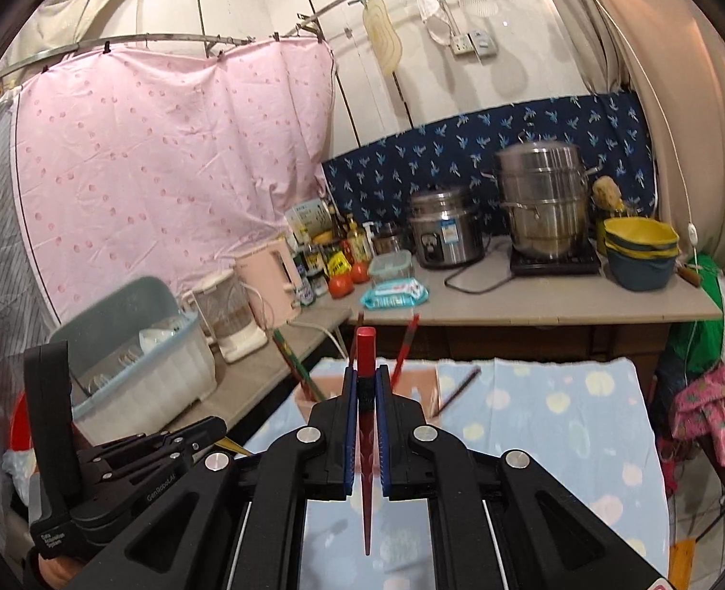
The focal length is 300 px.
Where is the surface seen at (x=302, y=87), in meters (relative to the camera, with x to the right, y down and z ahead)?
(-0.277, -0.952, 1.099)

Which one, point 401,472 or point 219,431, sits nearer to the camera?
point 401,472

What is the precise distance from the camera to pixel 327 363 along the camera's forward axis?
0.703 meters

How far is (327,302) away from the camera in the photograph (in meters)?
1.024

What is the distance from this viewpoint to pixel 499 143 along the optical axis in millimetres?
922

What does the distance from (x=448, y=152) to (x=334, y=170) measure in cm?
56.2

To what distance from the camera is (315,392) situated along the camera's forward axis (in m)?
0.403

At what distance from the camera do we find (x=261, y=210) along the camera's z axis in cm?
110.4

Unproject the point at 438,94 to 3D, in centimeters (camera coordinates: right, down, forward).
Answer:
(31.9, -86.1, 103.6)

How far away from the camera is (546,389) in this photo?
422 mm

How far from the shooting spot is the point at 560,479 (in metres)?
0.269

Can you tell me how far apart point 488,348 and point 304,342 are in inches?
20.26

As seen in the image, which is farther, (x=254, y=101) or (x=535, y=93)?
(x=254, y=101)

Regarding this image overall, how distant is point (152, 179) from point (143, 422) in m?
0.683

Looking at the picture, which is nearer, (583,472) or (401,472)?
(401,472)

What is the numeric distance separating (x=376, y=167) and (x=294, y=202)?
1.312ft

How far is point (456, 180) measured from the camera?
1.087 m
